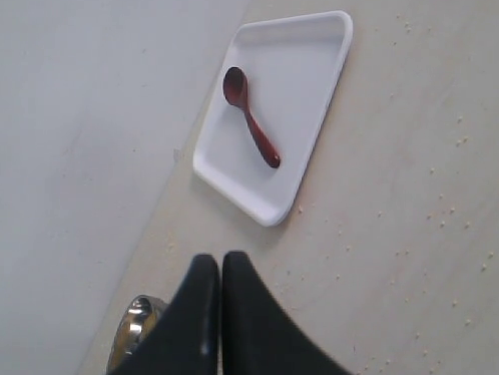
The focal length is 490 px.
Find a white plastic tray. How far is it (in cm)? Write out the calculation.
Location: (291, 57)
Endpoints: (233, 203), (299, 16)
Apparent size = √((299 − 233)² + (203 − 16)²) = 198 px
Actual size ≈ 20.0 cm
Distance from the camera = focal length × actual size / apparent size = 490 × 20.0 / 198 = 49.5 cm
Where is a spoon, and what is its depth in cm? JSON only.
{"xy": [234, 82], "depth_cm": 59.2}
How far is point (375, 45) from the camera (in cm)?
38.9
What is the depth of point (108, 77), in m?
0.651
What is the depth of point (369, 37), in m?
0.399
